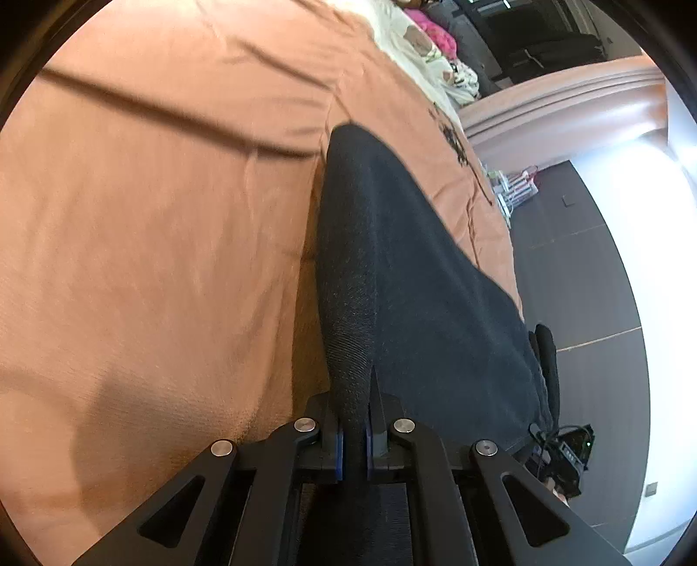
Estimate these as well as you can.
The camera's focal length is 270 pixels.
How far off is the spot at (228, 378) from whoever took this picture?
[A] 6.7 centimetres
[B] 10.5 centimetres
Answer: [B] 10.5 centimetres
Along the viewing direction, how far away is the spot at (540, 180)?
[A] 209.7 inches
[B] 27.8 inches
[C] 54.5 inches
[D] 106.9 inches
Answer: [C] 54.5 inches
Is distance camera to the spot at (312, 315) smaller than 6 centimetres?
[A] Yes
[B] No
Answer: [B] No
